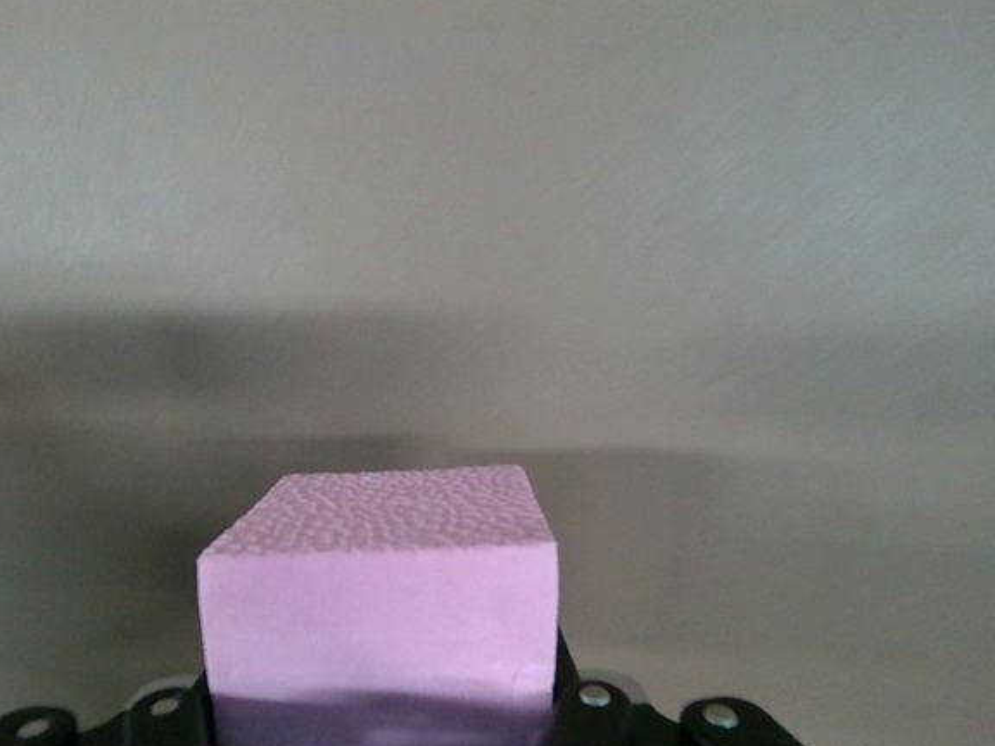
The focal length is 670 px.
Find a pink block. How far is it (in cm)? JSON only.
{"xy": [379, 606], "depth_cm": 11.3}
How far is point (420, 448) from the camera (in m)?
0.232
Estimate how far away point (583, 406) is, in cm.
22.3
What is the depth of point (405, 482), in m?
0.156
